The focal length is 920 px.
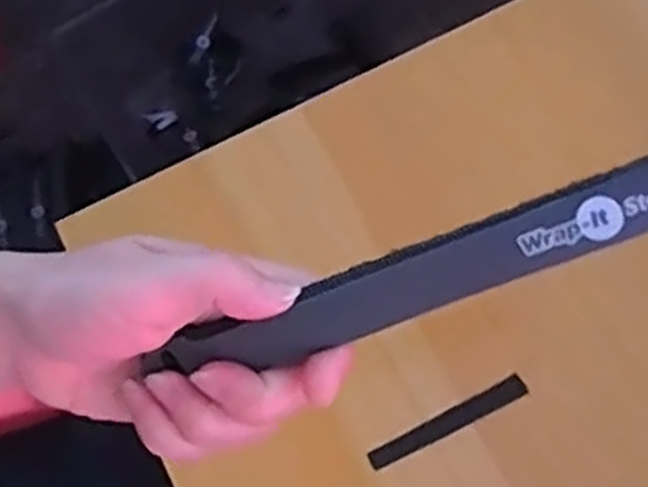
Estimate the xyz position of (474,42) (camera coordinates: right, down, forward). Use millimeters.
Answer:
(71, -95, 427)

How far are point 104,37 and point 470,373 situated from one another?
2.179 ft

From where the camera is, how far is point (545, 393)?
0.389 m

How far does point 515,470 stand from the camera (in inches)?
15.06

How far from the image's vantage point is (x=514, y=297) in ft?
1.309

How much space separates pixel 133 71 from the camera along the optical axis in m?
0.955

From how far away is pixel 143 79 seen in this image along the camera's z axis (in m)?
0.961

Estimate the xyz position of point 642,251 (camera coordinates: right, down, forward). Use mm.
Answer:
(141, 3, 405)

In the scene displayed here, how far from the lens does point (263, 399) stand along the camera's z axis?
0.297 metres

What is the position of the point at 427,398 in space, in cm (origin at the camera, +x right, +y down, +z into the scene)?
(4.4, 6.5, 38.9)

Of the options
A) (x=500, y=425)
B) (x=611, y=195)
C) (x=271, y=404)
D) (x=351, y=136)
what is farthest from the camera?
(x=351, y=136)

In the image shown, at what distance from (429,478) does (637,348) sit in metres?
0.106

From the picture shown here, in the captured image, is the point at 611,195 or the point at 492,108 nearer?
the point at 611,195

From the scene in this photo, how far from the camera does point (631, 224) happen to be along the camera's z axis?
26.4 cm

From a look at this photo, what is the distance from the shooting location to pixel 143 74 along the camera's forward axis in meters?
0.960

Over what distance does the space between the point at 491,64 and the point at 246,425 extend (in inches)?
8.50

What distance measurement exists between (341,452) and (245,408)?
0.330 feet

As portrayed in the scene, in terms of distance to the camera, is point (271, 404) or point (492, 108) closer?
point (271, 404)

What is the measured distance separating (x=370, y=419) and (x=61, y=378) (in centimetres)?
13.4

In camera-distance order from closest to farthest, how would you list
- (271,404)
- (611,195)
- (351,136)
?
(611,195) → (271,404) → (351,136)

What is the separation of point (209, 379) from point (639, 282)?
20.6 centimetres

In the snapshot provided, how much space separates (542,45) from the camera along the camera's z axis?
1.403 ft

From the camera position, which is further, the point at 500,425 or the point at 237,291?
the point at 500,425
